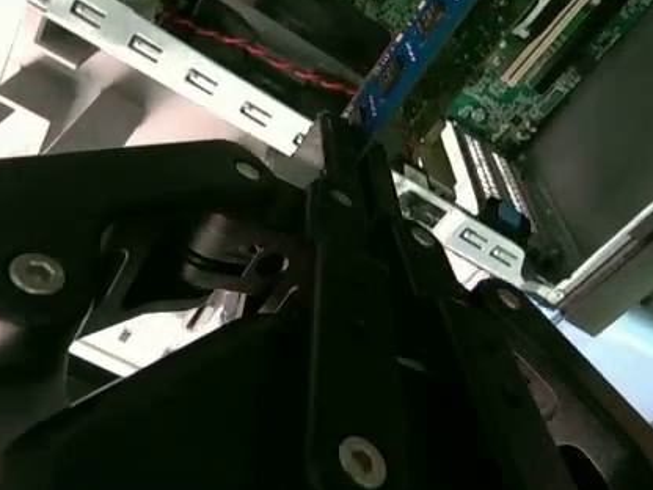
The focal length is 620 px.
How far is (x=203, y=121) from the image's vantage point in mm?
401

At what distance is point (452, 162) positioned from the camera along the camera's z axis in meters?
0.332

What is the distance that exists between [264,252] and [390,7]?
27.7cm

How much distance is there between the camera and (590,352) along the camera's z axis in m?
0.469

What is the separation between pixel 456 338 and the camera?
0.095 metres

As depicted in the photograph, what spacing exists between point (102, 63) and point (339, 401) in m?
0.364

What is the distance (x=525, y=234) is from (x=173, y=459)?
229 millimetres

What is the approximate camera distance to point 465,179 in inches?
12.55

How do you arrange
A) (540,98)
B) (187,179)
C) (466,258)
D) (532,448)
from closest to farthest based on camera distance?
(532,448) → (187,179) → (466,258) → (540,98)

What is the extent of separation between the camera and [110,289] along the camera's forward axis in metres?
0.097

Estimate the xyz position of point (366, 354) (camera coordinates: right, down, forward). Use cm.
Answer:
(0.5, 1.4, 8.2)

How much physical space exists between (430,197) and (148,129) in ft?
0.781

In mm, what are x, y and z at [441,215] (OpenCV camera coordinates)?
(44, -11, 242)

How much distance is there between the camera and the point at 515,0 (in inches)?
11.41

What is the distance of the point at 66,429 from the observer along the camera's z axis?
63 millimetres

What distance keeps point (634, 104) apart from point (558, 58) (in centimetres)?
5.7

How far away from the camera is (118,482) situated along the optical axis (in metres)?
0.061

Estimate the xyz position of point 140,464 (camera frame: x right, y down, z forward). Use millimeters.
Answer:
(-19, 22, 64)

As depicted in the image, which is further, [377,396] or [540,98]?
[540,98]

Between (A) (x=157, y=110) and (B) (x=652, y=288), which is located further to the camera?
(A) (x=157, y=110)

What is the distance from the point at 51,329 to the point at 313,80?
16.5 cm

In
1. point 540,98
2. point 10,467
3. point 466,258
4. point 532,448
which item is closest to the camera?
point 10,467
